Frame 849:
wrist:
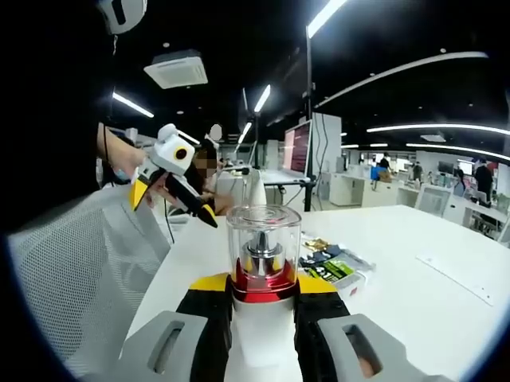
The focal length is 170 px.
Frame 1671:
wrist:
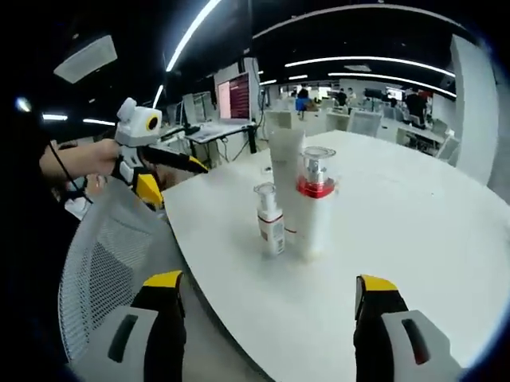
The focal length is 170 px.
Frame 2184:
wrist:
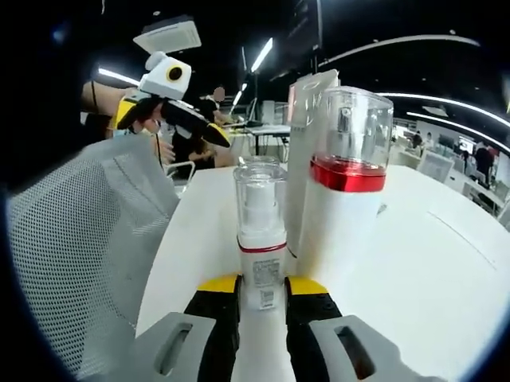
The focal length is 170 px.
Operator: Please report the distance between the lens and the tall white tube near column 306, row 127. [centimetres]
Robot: Approx. 11.3cm.
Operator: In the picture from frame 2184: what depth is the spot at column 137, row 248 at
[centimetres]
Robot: Approx. 19.0cm.
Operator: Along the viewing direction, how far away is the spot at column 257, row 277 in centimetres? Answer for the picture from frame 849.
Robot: Approx. 8.3cm.
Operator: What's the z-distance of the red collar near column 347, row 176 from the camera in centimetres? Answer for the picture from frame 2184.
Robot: Approx. 7.0cm.
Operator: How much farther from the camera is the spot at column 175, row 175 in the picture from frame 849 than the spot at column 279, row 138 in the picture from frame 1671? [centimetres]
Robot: 8.6cm.
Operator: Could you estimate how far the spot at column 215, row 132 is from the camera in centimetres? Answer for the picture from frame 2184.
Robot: Approx. 22.6cm.
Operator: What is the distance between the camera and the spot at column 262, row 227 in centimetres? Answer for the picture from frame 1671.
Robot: Approx. 23.0cm.
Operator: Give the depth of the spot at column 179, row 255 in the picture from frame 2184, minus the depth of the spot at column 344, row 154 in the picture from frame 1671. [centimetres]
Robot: -45.6cm.
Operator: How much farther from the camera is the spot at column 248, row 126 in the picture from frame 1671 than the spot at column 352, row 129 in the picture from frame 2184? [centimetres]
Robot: 61.9cm.
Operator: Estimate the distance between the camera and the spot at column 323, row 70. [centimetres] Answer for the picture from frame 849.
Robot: Approx. 241.4cm.
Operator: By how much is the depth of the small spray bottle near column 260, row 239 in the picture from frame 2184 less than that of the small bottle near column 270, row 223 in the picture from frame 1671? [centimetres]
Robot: 12.9cm.
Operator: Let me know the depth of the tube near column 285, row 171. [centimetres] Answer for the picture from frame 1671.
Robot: Approx. 21.9cm.
